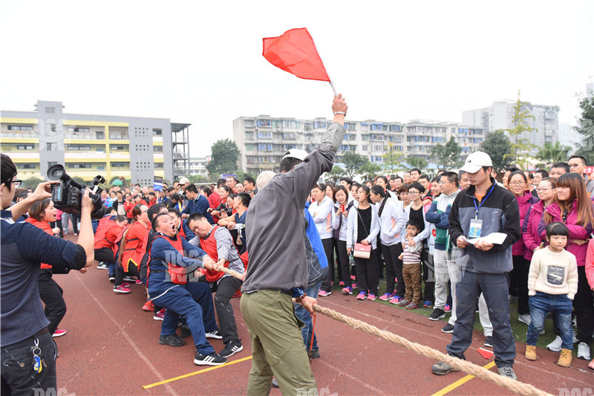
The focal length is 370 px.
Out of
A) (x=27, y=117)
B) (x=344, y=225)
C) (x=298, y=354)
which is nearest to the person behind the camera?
(x=298, y=354)

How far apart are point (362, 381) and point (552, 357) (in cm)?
231

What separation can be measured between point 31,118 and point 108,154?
1057 centimetres

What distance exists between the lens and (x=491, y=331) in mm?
4773

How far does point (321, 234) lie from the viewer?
286 inches

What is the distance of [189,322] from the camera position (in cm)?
458

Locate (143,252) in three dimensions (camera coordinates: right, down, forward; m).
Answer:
(-2.81, 0.99, 6.70)

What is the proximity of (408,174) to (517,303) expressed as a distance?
14.5 ft

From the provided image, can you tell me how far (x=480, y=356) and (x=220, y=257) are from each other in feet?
11.5

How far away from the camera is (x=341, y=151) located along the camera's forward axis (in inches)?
2990

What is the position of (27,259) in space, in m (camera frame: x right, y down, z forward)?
(-1.69, 0.39, 2.29)

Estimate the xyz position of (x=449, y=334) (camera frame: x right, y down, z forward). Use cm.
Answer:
(210, 188, 505)

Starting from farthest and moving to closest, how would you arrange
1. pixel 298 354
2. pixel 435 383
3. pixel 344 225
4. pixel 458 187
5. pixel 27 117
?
pixel 27 117 > pixel 344 225 > pixel 458 187 > pixel 435 383 > pixel 298 354

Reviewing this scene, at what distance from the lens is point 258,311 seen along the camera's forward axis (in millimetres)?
2551

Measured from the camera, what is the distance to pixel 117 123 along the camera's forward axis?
55.4 m

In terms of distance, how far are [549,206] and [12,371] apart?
5.66 m

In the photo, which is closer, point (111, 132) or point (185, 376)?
point (185, 376)

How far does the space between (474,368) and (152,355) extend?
404cm

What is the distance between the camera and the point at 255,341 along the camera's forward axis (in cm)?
277

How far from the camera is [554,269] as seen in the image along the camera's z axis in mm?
4262

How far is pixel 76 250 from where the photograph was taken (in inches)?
93.1

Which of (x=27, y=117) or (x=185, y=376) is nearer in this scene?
(x=185, y=376)

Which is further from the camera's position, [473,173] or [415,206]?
[415,206]
